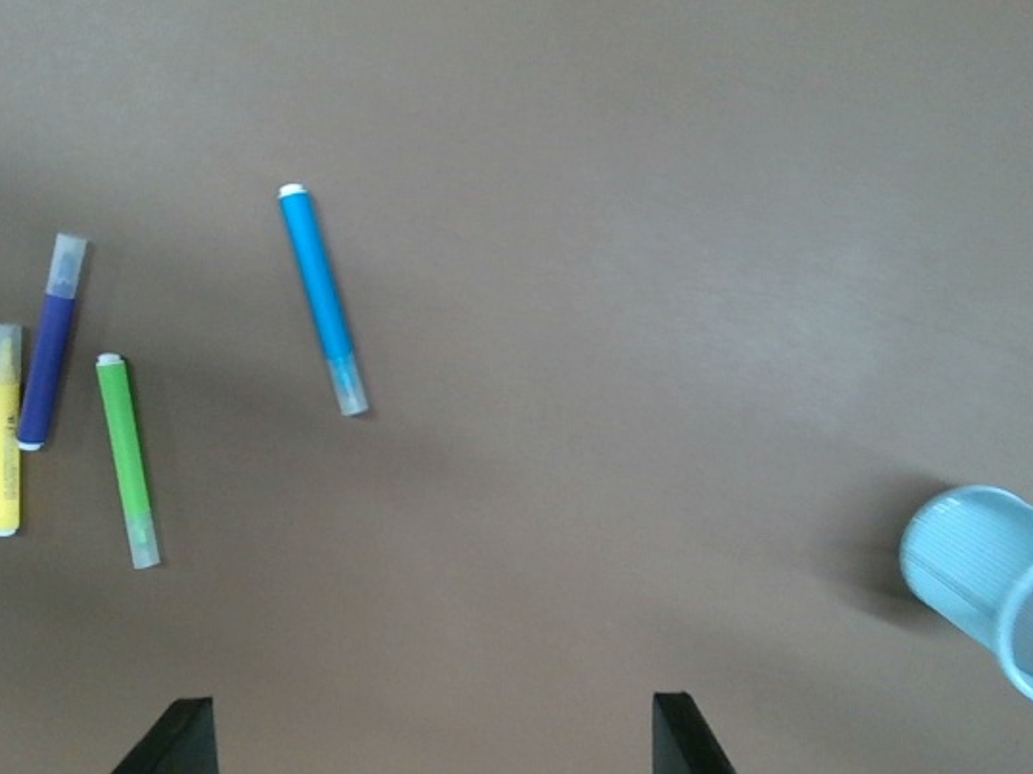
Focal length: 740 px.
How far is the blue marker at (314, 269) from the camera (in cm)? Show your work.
True size ≈ 13.2 cm
Opposite edges: (290, 185), (357, 413)
Size in the image = sqrt((357 - 290)^2 + (413 - 185)^2) = 238 px
Distance = focal length * true size / size in the image = 740 * 13.2 / 238 = 41.0 cm
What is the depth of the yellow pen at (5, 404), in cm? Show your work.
True size ≈ 13.0 cm
Opposite edges: (4, 535), (6, 324)
Size in the image = sqrt((6 - 4)^2 + (535 - 324)^2) = 211 px
Distance = focal length * true size / size in the image = 740 * 13.0 / 211 = 45.6 cm
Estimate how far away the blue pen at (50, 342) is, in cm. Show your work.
True size ≈ 12.9 cm
Opposite edges: (29, 448), (73, 236)
Size in the image = sqrt((73 - 29)^2 + (448 - 236)^2) = 217 px
Distance = focal length * true size / size in the image = 740 * 12.9 / 217 = 44.0 cm
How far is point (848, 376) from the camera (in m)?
0.425
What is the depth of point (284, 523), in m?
0.459
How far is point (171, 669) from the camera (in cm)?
48.3
